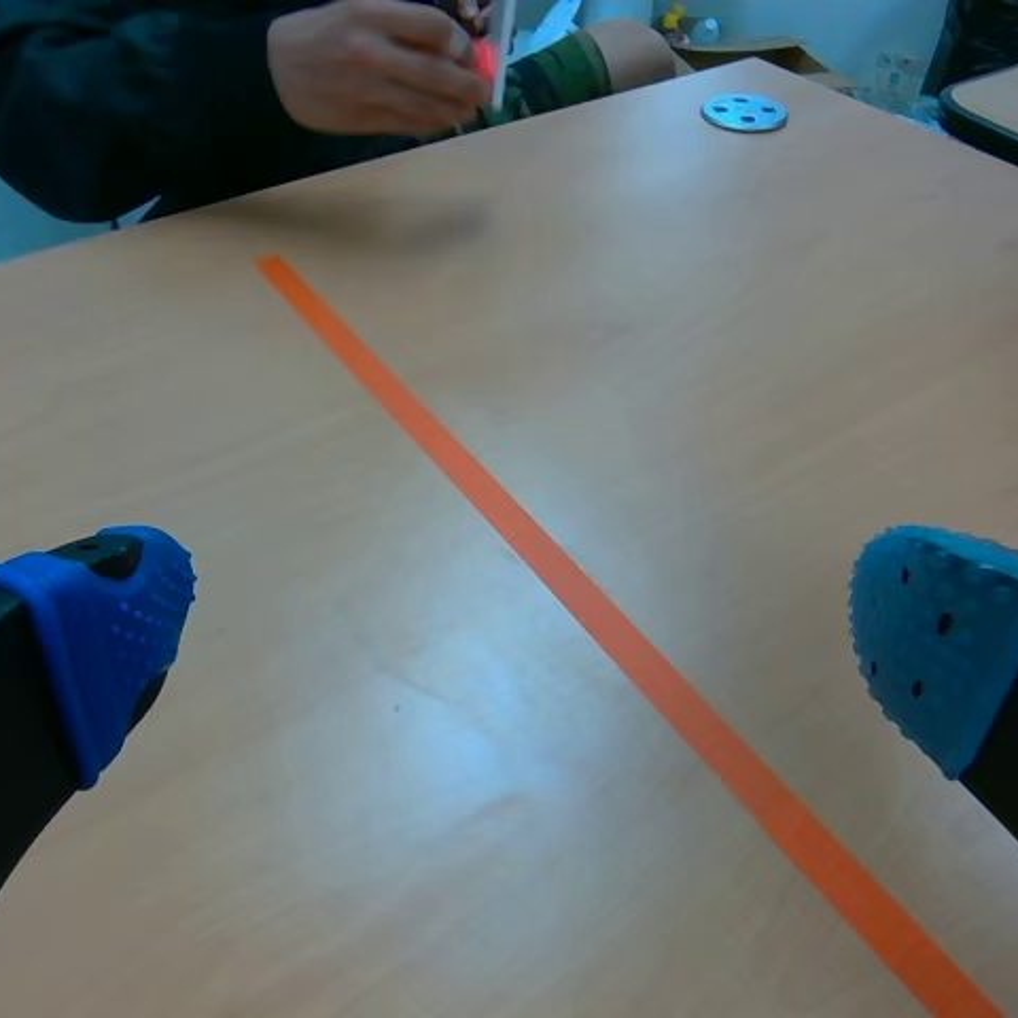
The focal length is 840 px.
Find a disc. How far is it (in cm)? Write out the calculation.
Position in the image: (745, 111)
Edges: (700, 113), (787, 113)
Apparent span = 787 - 700 = 87 px
Actual span ≈ 7.2 cm
Depth = focal length · actual span / apparent span = 840 · 7.2 / 87 = 69.5 cm
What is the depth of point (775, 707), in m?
0.34
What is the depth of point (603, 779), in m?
0.32
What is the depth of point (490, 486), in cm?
41.8
